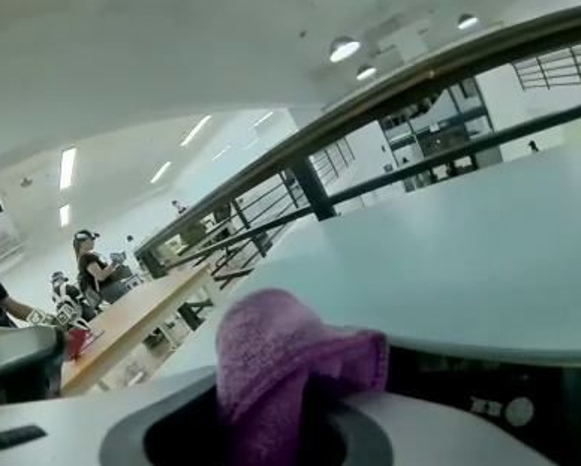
Input: Say the depth of pixel (234, 87). A rough figure will do.
Output: 280 centimeters
Input: Say the depth of pixel (294, 41). A rough figure will do.
Output: 319 centimeters
Input: Say the depth of pixel (160, 258). A rough figure will do.
Output: 152 centimeters
Input: Say the depth of pixel (451, 295). A rough figure will do.
Output: 21 centimeters
Input: Say the depth of pixel (445, 140). A rough figure will do.
Output: 503 centimeters
Input: Say the depth of pixel (330, 78). A rough figure will do.
Output: 498 centimeters
